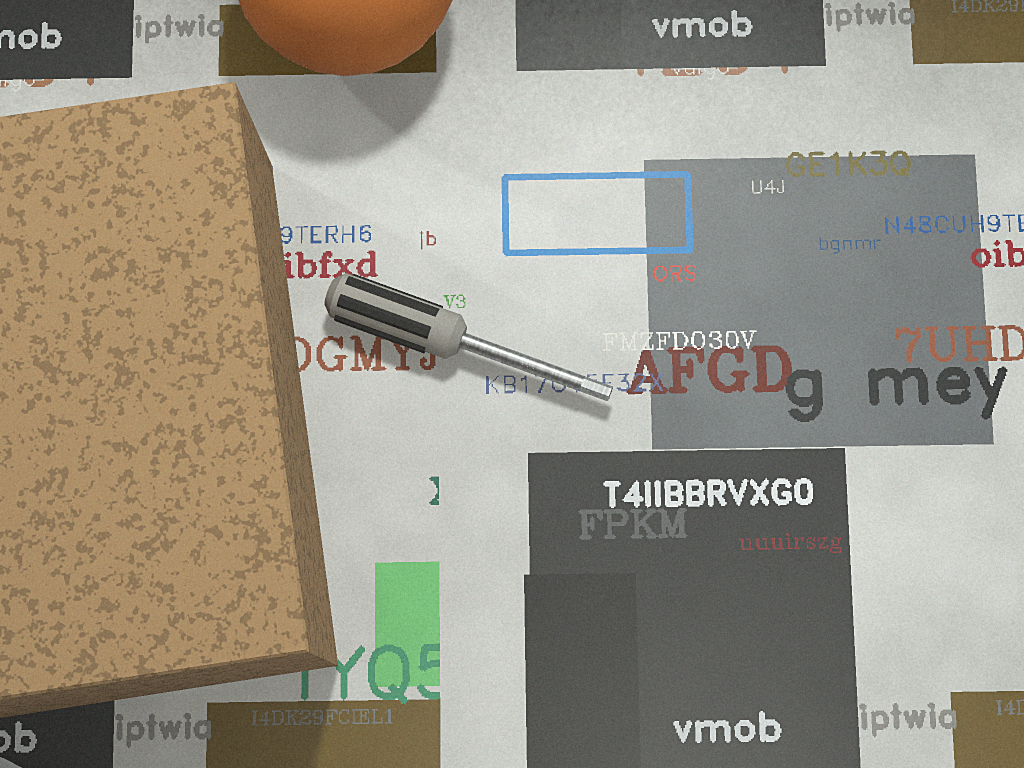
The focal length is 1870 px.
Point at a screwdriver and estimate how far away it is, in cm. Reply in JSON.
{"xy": [433, 329], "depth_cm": 60.8}
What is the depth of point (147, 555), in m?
0.529
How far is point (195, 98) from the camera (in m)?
0.555
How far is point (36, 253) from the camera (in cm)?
54.6
